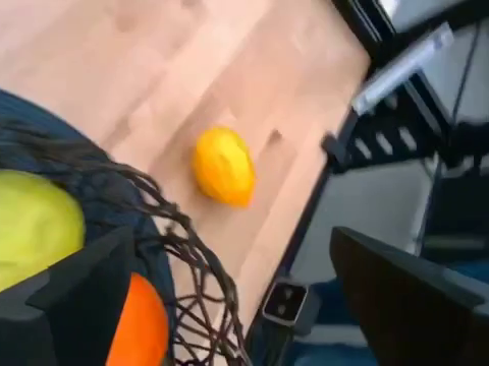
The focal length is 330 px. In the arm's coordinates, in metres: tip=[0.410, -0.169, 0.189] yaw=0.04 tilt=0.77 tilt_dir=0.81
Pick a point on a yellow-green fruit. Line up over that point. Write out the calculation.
Yellow-green fruit: at (9, 219)
Going straight down, the gripper lands at: (78, 240)
Gap right in the picture ≈ -0.058 m
Gap up in the picture ≈ 0.010 m
Picture right, in the arm's axes = (cos(yaw), sin(yaw)) = (cos(0.04), sin(0.04)) = (0.999, 0.040)
Picture up, in the arm's axes = (-sin(yaw), cos(yaw)) = (-0.040, 0.999)
Move = gap right · picture right + gap up · picture up = -0.058 · (0.999, 0.040) + 0.010 · (-0.040, 0.999) = (-0.058, 0.008) m
Goal = tip + move = (0.410, -0.169) + (-0.058, 0.008) = (0.352, -0.161) m
Length of the move = √((-0.058)² + 0.008²) = 0.059 m
Already lined up (within 0.02 m)? 0.059 ≥ 0.02, so no
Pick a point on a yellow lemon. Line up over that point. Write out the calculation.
Yellow lemon: at (222, 164)
Going straight down, the gripper lands at: (78, 240)
Gap right in the picture ≈ 0.107 m
Gap up in the picture ≈ 0.067 m
Picture right, in the arm's axes = (cos(yaw), sin(yaw)) = (cos(0.04), sin(0.04)) = (0.999, 0.040)
Picture up, in the arm's axes = (-sin(yaw), cos(yaw)) = (-0.040, 0.999)
Move = gap right · picture right + gap up · picture up = 0.107 · (0.999, 0.040) + 0.067 · (-0.040, 0.999) = (0.104, 0.071) m
Goal = tip + move = (0.410, -0.169) + (0.104, 0.071) = (0.514, -0.098) m
Length of the move = √(0.104² + 0.071²) = 0.126 m
Already lined up (within 0.02 m)? 0.126 ≥ 0.02, so no
